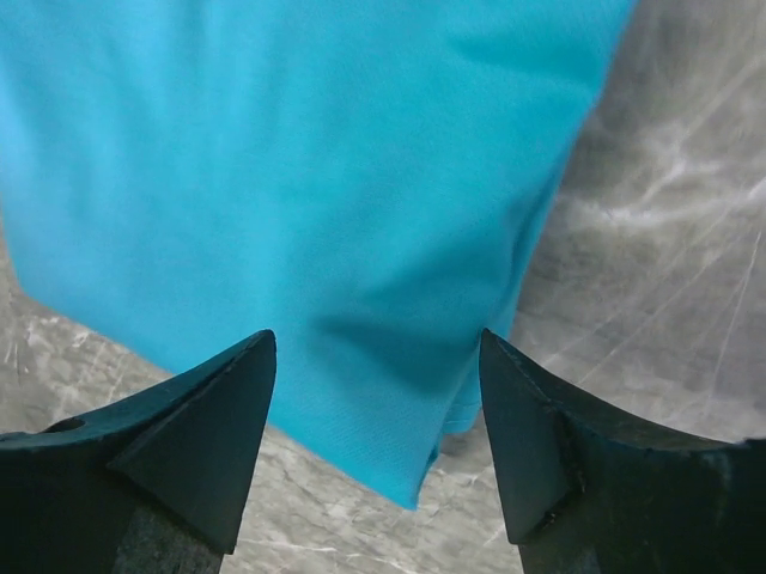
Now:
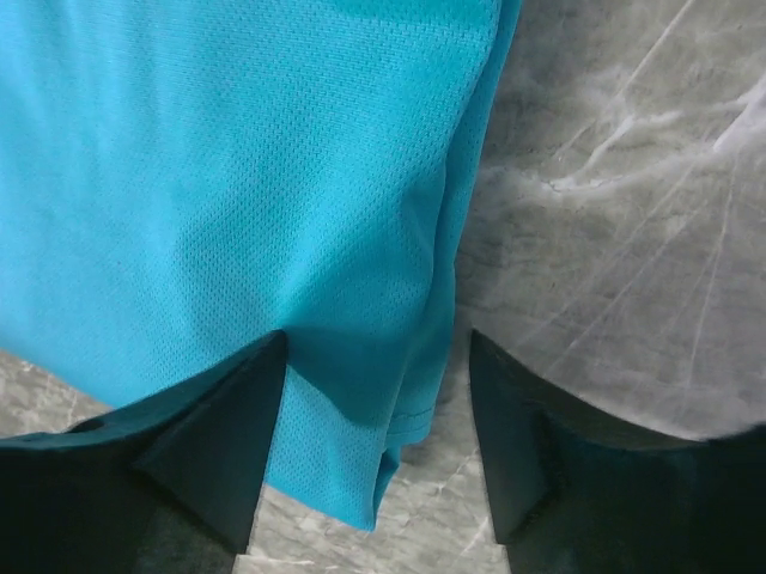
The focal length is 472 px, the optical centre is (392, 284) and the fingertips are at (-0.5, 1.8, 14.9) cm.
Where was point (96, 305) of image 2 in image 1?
[189, 285]
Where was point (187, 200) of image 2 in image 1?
[293, 199]
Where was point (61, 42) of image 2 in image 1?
[198, 56]
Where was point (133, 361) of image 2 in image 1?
[216, 337]
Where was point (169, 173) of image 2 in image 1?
[280, 175]
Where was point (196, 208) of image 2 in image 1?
[301, 207]
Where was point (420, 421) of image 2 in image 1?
[469, 412]
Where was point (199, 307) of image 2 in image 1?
[286, 296]
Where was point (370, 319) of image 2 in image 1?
[448, 318]
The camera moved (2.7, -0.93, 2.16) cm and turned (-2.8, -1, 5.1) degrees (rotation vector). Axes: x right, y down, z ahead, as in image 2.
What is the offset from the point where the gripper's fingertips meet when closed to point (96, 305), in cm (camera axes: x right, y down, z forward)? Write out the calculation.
In image 1: (189, 285)
Lens distortion: small
With the camera's turn undone = (189, 285) rotated by (2.8, 1, -5.1) degrees = (199, 280)
Disparity in x = 199 − 96 = 103 px
Pixels from centre = 199 − 392 = -193 px
Depth = (focal length × move right − pixels from centre × move ahead) ÷ disparity = (472 × 2.7 − (-193) × 2.16) ÷ 103 = (1274.4 − (-416.88)) ÷ 103 = 1691.28 ÷ 103 = 16.4 cm
Right of the camera = (x − centre x) × depth ÷ focal length = (96 − 392) × 16.4 ÷ 472 = -10.3 cm
Down from the camera = (y − centre y) × depth ÷ focal length = (305 − 284) × 16.4 ÷ 472 = 0.7 cm
From the fingertips = (right, down, depth) − fingertips = (-10.3, 0.7, 16.4) − (-0.5, 1.8, 14.9) = (-9.8, -1.1, 1.5) cm
If I closed now, would that point be between the fingertips? no
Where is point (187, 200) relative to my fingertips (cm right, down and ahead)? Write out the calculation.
In image 1: (293, 199)
Lens distortion: small
With the camera's turn undone = (293, 199) rotated by (2.8, 1, -5.1) degrees = (292, 184)
Disparity in x = 292 − 187 = 105 px
Pixels from centre = 292 − 392 = -100 px
Depth = (focal length × move right − pixels from centre × move ahead) ÷ disparity = (472 × 2.7 − (-100) × 2.16) ÷ 105 = (1274.4 − (-216)) ÷ 105 = 1490.4 ÷ 105 = 14.2 cm
Right of the camera = (x − centre x) × depth ÷ focal length = (187 − 392) × 14.2 ÷ 472 = -6.2 cm
Down from the camera = (y − centre y) × depth ÷ focal length = (200 − 284) × 14.2 ÷ 472 = -2.5 cm
From the fingertips = (right, down, depth) − fingertips = (-6.2, -2.5, 14.2) − (-0.5, 1.8, 14.9) = (-5.7, -4.3, -0.7) cm
If I closed now, would that point be between the fingertips? no
